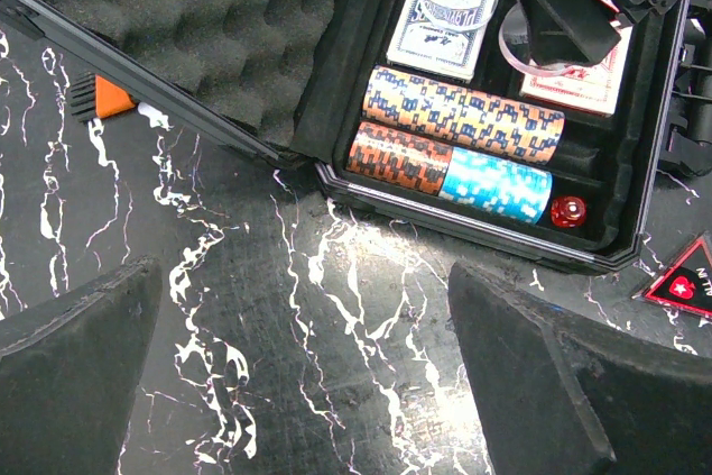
To center the gripper on the grey egg-crate foam lid at <212, 6>, go left or right? left
What's the lateral misalignment of the black case at <594, 253> relative to the jaws? right: 0.189 metres
Distance from the jaw tips to the black case at <594, 253> along the approach axis? around 0.098 metres
